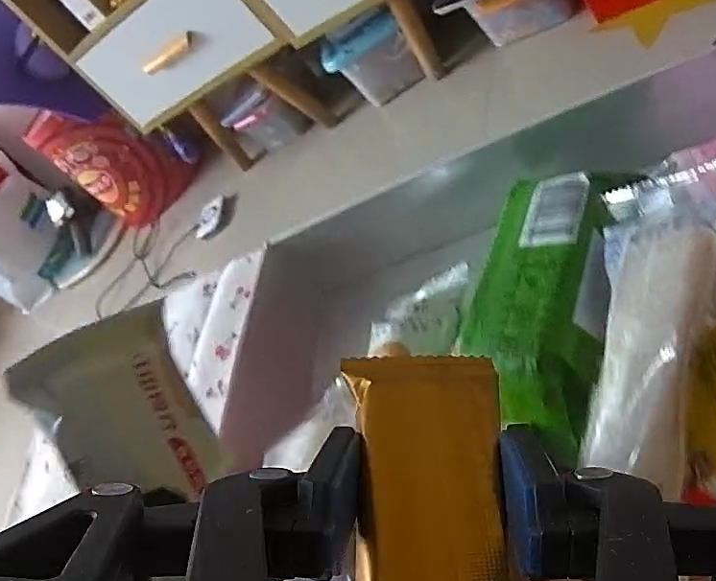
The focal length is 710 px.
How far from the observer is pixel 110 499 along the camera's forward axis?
0.089m

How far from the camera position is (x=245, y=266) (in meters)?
0.456

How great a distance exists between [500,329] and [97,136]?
1.387m

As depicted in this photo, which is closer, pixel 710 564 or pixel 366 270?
pixel 710 564

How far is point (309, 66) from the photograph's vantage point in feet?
3.992

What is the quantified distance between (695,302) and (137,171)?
57.05 inches

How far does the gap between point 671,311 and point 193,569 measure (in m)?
0.162

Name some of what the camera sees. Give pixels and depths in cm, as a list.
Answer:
- gold snack bar [433,472]: 11.7 cm

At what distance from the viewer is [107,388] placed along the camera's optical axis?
0.205 m

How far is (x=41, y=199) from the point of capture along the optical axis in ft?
5.736

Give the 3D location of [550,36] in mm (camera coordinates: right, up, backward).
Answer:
(285, 384, -1008)

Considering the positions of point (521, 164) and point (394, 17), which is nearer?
point (521, 164)

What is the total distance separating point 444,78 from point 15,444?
3.987 ft

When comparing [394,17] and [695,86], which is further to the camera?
[394,17]

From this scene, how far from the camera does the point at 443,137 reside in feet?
3.407

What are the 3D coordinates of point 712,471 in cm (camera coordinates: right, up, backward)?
(9.5, -5.0, -17.3)

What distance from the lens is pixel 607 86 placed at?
0.866 metres

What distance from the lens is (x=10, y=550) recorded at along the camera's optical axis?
76 millimetres
